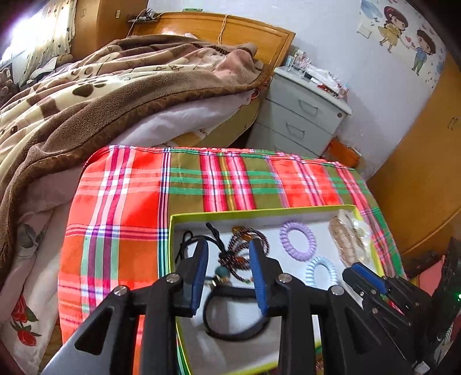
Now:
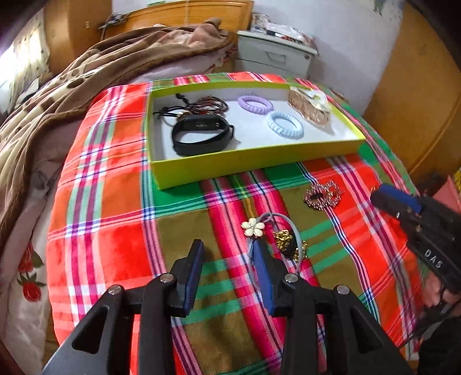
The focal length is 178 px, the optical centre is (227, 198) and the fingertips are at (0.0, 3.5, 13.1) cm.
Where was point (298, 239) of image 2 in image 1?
out of view
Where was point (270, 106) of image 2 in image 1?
[313, 242]
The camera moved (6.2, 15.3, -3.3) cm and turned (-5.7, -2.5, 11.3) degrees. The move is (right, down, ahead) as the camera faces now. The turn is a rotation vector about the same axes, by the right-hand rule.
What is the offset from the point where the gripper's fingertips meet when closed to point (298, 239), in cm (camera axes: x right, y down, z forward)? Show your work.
In image 1: out of view, so can't triangulate
Depth by eye ≈ 11.9 cm
Right of the camera ≈ 5.1 cm
Down from the camera ≈ 3.0 cm
Offset = (right, down, depth) − fingertips = (5.1, 3.0, 11.9) − (0.0, 3.5, 13.1) = (5.1, -0.5, -1.2) cm
Would closing now pinch that exact spot? no
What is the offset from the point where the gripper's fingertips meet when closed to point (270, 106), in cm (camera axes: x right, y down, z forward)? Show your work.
In image 1: (313, 242)
Lens distortion: too large to triangulate
Depth by eye ≈ 23.4 cm
Right of the camera ≈ 6.4 cm
Down from the camera ≈ -13.8 cm
Offset = (right, down, depth) − fingertips = (6.4, -13.8, 23.4) − (0.0, 3.5, 13.1) = (6.4, -17.3, 10.3) cm
Would closing now pinch that exact spot? no
